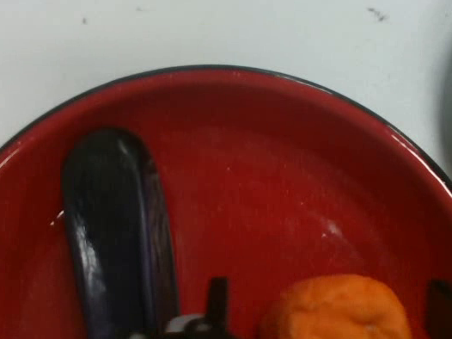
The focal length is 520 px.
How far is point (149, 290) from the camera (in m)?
0.217
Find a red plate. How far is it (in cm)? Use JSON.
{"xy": [308, 169], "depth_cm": 24.1}
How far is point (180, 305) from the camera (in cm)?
23.9
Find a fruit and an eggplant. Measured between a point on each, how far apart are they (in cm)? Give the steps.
Fruit: pixel (342, 328), depth ≈ 20.4 cm
Eggplant: pixel (119, 247), depth ≈ 22.0 cm
Gap in the image plane ≈ 9.6 cm
Depth gap = 22.0 - 20.4 = 1.6 cm
Distance = √(gap in the image plane² + depth gap²) = √(9.6² + 1.6²) = 9.7 cm
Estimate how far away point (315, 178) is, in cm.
24.1
